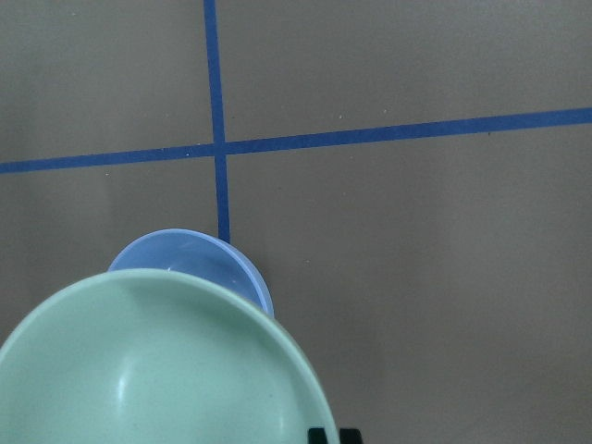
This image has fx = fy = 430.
I need to know which of pixel [416, 397] and pixel [192, 382] is farther from the camera.
Options: pixel [416, 397] | pixel [192, 382]
pixel [416, 397]

Please determine whether pixel [46, 102] is closer to the camera than pixel [275, 87].
Options: Yes | No
No

From pixel [416, 397], how far is pixel [46, 102]?
Options: 401 millimeters | 877 millimeters | 183 millimeters | 1920 millimeters
401 millimeters

What's the camera depth reading for pixel [179, 116]?
Options: 352 millimeters | 1406 millimeters | 2810 millimeters | 703 millimeters
352 millimeters

How far off is pixel [134, 175] from whoever took this picture?
Options: 729 millimeters | 366 millimeters
366 millimeters

Distance of pixel [326, 77] from the lens?
Options: 497 millimeters | 319 millimeters | 774 millimeters
319 millimeters

Straight-line distance, pixel [275, 87] to pixel [326, 77]?
Options: 79 millimeters | 41 millimeters | 152 millimeters
41 millimeters

